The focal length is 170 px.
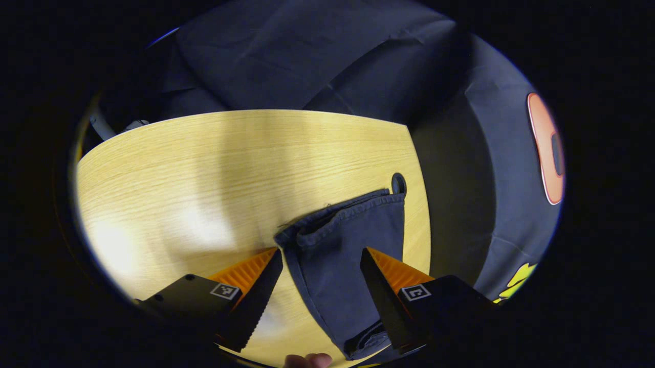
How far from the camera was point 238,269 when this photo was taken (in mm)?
92

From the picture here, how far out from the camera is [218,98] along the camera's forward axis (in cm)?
45.6

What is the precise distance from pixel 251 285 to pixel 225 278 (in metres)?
0.020

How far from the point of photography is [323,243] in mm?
159

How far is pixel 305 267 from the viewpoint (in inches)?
5.82

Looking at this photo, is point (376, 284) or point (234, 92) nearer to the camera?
point (376, 284)

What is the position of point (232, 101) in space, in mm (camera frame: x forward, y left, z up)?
(471, 359, 375)

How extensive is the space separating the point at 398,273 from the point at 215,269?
15.1 centimetres

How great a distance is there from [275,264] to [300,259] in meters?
0.031

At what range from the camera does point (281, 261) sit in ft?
0.452

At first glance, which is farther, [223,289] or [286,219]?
[286,219]

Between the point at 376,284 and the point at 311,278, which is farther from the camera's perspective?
the point at 311,278

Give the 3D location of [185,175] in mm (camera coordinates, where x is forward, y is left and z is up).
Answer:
(103, 122, 12)

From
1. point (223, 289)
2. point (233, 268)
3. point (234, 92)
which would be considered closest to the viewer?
point (223, 289)

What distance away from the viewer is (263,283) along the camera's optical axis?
9.0 centimetres

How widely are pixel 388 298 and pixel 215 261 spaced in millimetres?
139

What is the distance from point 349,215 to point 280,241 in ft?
0.272

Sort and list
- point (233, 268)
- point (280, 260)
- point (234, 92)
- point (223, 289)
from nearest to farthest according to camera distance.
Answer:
point (223, 289)
point (233, 268)
point (280, 260)
point (234, 92)

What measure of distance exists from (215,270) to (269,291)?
56 millimetres

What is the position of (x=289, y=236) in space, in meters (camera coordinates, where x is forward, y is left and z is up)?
(0.146, 0.035, -0.053)

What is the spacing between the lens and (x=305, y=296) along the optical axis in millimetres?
144

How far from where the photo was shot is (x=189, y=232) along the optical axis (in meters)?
0.099

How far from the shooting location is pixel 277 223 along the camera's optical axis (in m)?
0.146
